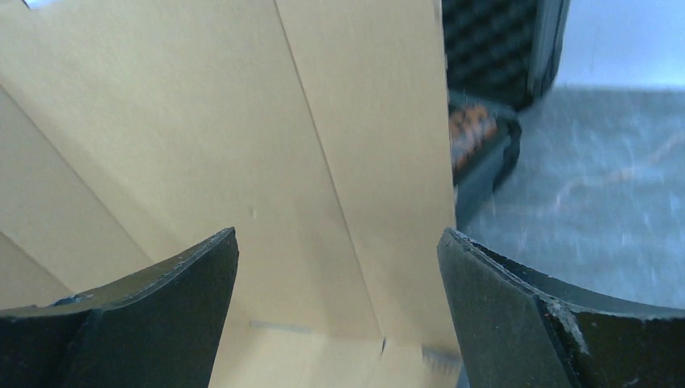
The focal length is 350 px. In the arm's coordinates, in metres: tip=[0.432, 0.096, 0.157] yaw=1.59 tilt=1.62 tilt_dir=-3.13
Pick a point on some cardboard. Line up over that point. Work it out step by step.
Cardboard: pixel (224, 113)
Going straight down, the gripper lands at: (394, 349)
Offset right in the image ≈ -0.048 m
Offset up in the image ≈ 0.057 m
Image right, in the arm's axes = (cos(yaw), sin(yaw)) = (cos(1.59), sin(1.59)) = (-0.019, 1.000)
Image up, in the arm's axes = (-sin(yaw), cos(yaw)) = (-1.000, -0.019)
Move = offset right × image right + offset up × image up = -0.048 × (-0.019, 1.000) + 0.057 × (-1.000, -0.019) = (-0.056, -0.049) m
Goal = tip + move = (0.432, 0.096) + (-0.056, -0.049) = (0.376, 0.047) m
Length of the move = √((-0.056)² + (-0.049)²) = 0.074 m
Lined up already (within 0.02 m)? 0.074 ≥ 0.02, so no
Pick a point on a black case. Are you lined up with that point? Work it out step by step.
Black case: pixel (502, 32)
Going straight down, the gripper lands at: (394, 349)
Offset right in the image ≈ 0.128 m
Offset up in the image ≈ 0.198 m
Image right, in the arm's axes = (cos(yaw), sin(yaw)) = (cos(1.59), sin(1.59)) = (-0.019, 1.000)
Image up, in the arm's axes = (-sin(yaw), cos(yaw)) = (-1.000, -0.019)
Move = offset right × image right + offset up × image up = 0.128 × (-0.019, 1.000) + 0.198 × (-1.000, -0.019) = (-0.200, 0.124) m
Goal = tip + move = (0.432, 0.096) + (-0.200, 0.124) = (0.232, 0.220) m
Length of the move = √((-0.200)² + 0.124²) = 0.235 m
Lined up (within 0.02 m)? 0.235 ≥ 0.02, so no
